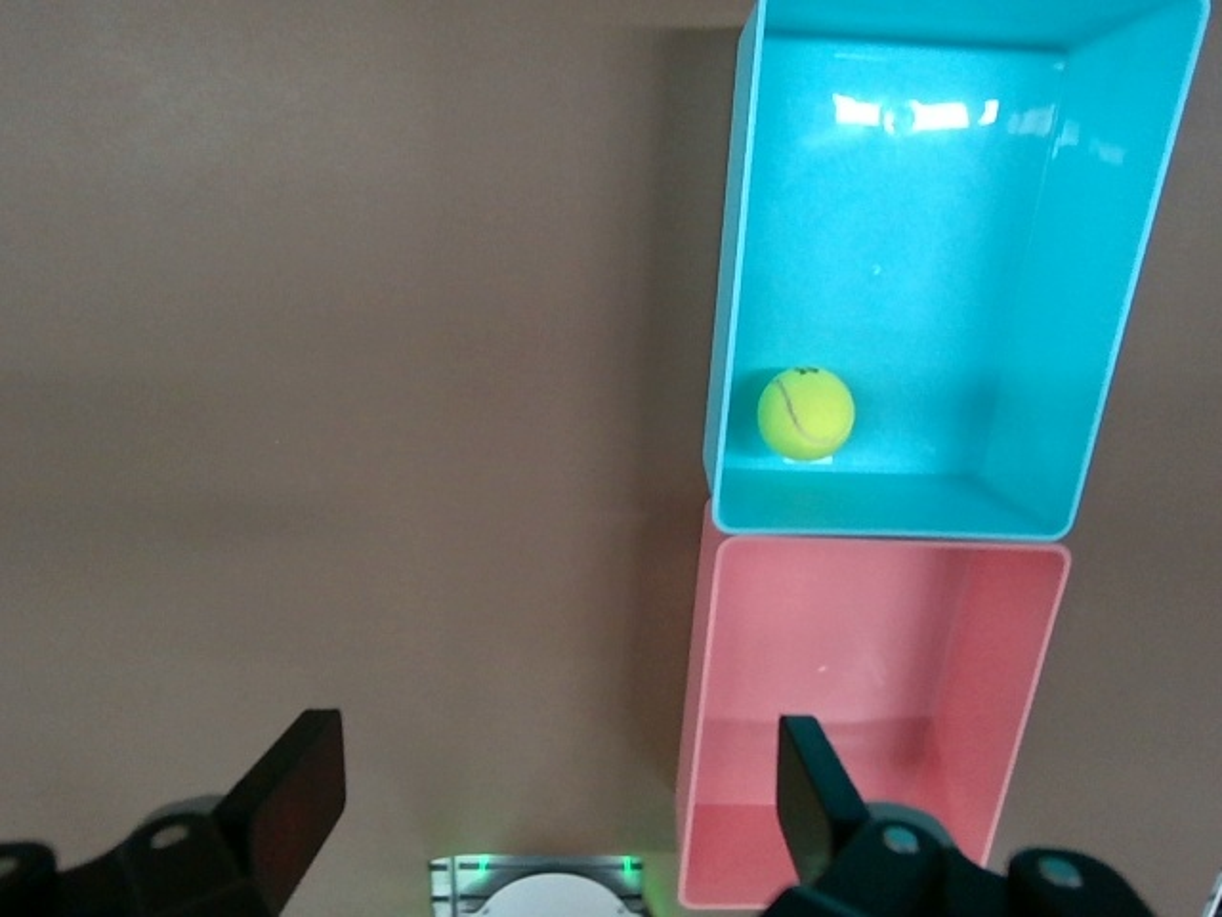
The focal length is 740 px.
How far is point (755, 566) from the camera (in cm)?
58.8
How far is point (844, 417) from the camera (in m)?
0.50
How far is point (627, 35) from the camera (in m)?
0.47
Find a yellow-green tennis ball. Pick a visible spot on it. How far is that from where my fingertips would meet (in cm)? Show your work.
Where the fingertips would meet: pixel (567, 730), depth: about 16.4 cm
Yellow-green tennis ball: pixel (804, 415), depth: about 48.9 cm
Ahead = object depth - fingertip depth = 48.9 - 16.4 = 32.5 cm
Right of the fingertips: about 13.6 cm
Down from the fingertips: about -9.0 cm
Distance = sqrt(ahead^2 + right^2 + down^2) = sqrt(32.5^2 + 13.6^2 + (-9.0)^2) = 36.4 cm
